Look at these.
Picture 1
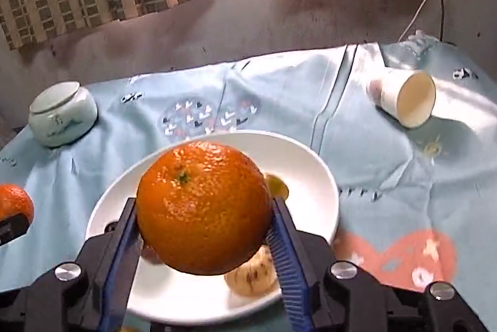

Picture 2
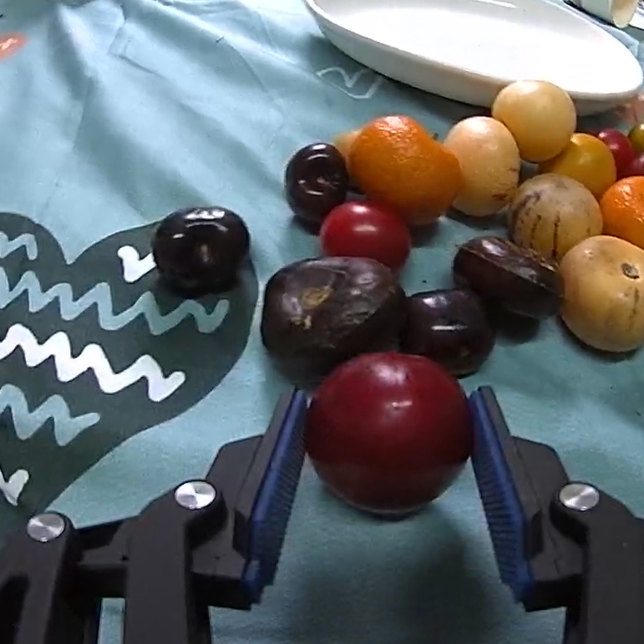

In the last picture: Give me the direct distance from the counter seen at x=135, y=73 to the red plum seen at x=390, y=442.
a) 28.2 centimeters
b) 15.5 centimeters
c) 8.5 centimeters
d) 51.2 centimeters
a)
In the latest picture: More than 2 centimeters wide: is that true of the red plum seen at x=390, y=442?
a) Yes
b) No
a)
